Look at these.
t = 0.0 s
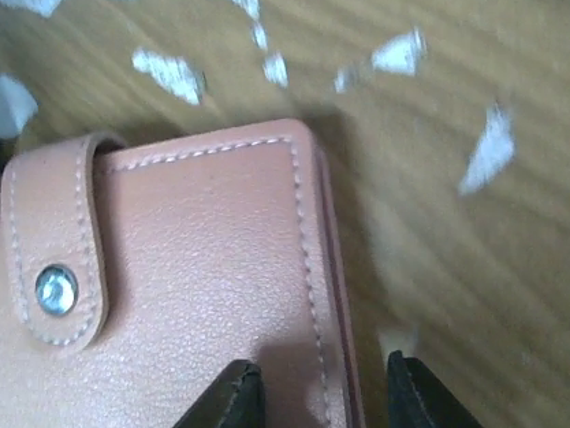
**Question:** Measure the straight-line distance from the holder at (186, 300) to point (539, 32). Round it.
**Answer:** 3 inches

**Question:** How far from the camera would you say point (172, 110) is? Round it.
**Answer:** 5 inches

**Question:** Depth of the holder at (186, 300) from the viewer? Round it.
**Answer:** 4 inches

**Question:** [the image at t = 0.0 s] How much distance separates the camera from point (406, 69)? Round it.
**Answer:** 4 inches

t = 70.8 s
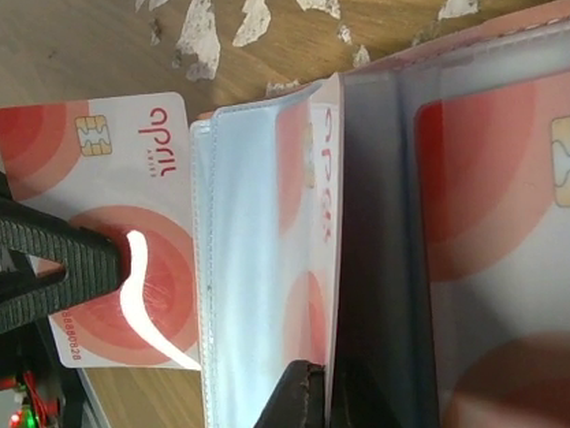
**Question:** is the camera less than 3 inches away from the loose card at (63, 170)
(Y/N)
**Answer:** N

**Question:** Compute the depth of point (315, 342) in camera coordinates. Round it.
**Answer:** 4 inches

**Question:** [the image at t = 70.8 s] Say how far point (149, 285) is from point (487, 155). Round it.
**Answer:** 5 inches

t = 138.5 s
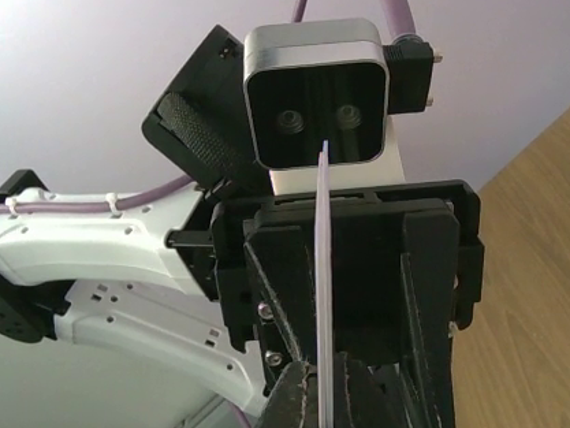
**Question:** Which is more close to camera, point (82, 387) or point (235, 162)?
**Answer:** point (235, 162)

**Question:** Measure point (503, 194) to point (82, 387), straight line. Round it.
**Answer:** 31 inches

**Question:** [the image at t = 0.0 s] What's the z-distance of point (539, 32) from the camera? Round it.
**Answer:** 3 inches

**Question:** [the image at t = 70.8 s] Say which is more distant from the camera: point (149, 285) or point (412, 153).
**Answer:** point (149, 285)

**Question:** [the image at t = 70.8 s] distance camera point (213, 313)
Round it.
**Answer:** 5 inches

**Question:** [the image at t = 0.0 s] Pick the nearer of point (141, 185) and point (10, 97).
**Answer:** point (141, 185)

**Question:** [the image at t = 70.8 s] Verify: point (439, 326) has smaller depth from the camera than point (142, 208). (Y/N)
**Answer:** Y

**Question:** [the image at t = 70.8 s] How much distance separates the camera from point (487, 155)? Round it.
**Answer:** 3 inches

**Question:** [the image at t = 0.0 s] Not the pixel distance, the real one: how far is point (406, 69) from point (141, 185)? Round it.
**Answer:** 2 inches

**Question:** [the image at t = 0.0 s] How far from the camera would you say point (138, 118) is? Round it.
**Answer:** 5 inches

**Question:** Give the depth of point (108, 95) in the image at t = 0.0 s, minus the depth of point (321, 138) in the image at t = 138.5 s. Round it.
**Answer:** -2 inches

